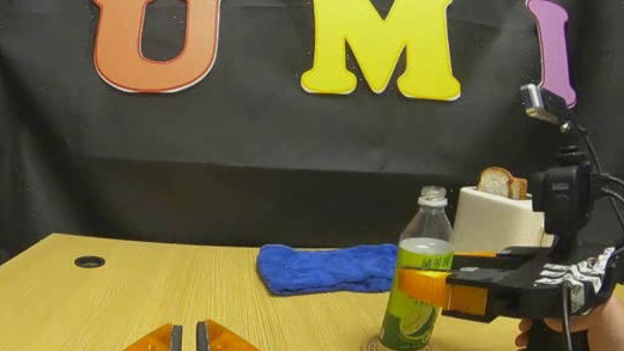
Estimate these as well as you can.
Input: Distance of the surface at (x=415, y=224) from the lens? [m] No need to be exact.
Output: 0.37 m
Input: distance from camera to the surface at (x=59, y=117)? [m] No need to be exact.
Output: 0.67 m
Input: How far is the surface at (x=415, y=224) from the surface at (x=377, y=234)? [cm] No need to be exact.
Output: 40 cm
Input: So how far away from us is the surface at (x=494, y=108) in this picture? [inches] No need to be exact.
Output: 30 in
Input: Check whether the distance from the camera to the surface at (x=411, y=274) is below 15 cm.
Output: nope
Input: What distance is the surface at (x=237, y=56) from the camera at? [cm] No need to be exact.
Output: 72 cm
